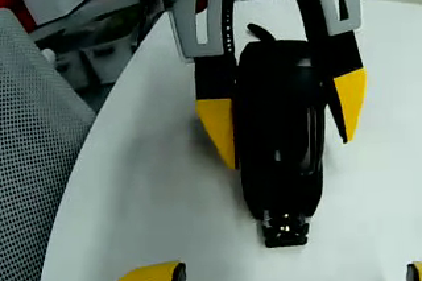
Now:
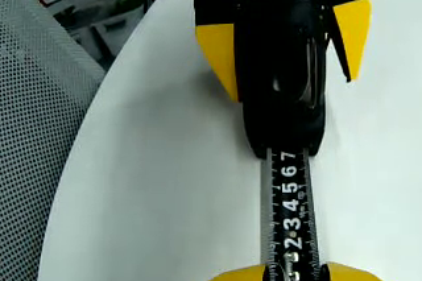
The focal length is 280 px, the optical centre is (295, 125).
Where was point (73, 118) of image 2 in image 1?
[62, 157]
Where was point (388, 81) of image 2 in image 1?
[379, 128]
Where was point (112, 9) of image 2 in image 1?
[102, 35]
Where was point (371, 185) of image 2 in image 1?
[364, 236]
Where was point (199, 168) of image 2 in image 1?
[196, 219]
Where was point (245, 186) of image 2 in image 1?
[242, 239]
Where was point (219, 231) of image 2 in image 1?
out of view
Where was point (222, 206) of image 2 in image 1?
[220, 258]
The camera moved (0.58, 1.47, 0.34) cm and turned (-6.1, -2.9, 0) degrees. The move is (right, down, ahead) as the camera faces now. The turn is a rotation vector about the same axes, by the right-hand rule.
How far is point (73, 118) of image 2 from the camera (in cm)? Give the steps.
Match in image 1: (62, 157)
Lens distortion: too large to triangulate
Depth by eye ≈ 20.4 cm
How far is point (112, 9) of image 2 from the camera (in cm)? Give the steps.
Match in image 1: (102, 35)
Lens distortion: too large to triangulate
Depth by eye ≈ 116.7 cm
